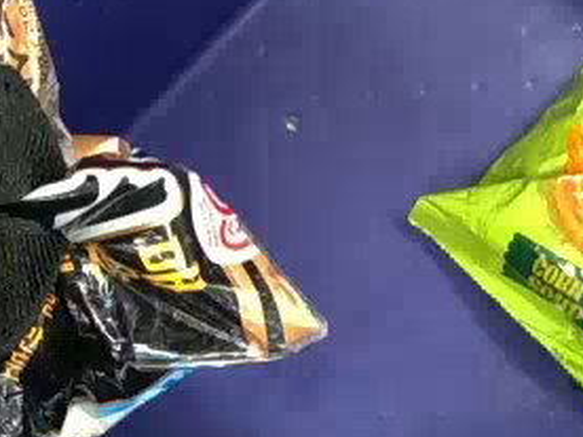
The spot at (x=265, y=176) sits 30cm from the camera.
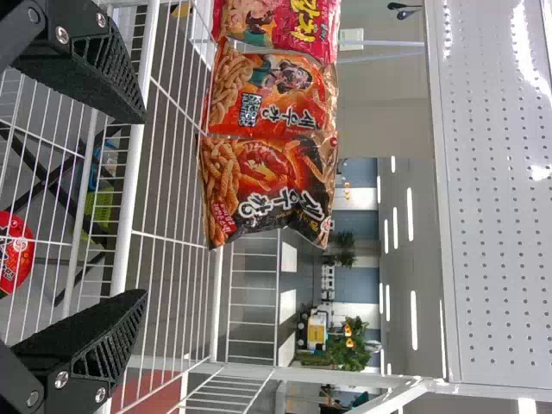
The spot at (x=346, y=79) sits 168cm from the camera.
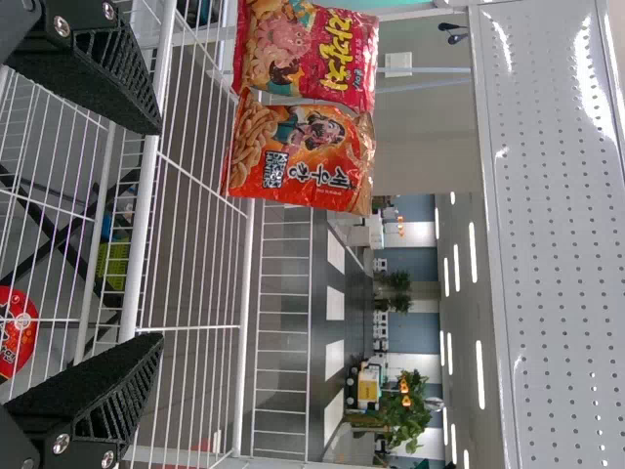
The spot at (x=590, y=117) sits 53cm from the camera.
